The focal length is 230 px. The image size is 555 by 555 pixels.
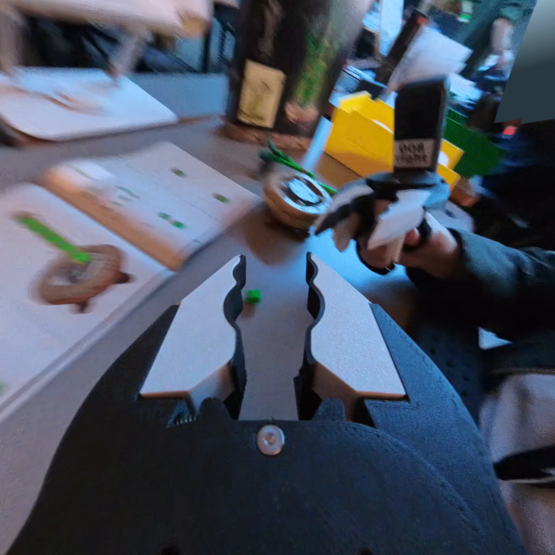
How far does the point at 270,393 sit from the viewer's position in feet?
0.69

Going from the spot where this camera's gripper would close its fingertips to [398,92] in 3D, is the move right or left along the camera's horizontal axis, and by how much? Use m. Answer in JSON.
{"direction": "right", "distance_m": 0.116}

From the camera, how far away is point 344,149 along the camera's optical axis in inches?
20.69

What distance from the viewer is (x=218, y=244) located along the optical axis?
29.0 centimetres

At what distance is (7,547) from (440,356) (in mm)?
372

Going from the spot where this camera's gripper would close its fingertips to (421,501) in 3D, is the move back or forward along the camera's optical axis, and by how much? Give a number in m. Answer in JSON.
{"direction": "back", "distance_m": 0.111}

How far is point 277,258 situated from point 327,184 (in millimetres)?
253

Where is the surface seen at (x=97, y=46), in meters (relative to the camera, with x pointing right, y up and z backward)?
(-1.340, 1.721, -1.734)

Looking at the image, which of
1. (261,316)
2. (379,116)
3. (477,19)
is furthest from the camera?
(477,19)

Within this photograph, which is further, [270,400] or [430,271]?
[430,271]

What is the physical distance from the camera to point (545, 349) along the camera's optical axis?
0.868 feet

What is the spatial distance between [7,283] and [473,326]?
52.7 centimetres

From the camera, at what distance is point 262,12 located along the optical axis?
1.059 ft

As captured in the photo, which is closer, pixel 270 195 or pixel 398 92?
pixel 398 92

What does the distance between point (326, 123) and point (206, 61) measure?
196.9 centimetres

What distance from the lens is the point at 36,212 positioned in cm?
22.9

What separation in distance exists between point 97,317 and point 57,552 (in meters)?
0.20

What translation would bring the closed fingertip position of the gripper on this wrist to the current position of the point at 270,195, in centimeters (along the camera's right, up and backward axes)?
(-0.9, 9.3, -15.2)

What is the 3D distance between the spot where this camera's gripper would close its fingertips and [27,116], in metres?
0.41

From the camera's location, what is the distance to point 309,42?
369 millimetres

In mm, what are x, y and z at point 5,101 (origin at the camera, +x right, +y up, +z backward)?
(-356, 230, -305)

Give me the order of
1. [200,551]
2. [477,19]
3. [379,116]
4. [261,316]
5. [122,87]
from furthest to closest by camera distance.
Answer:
[477,19], [379,116], [122,87], [261,316], [200,551]

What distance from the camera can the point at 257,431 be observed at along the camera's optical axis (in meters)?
0.05

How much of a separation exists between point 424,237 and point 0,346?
1.194 ft

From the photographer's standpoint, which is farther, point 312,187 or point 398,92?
point 312,187

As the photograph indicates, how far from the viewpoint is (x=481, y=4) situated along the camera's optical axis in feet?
7.93

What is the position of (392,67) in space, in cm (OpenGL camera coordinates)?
(49.0, 89.8, -99.5)
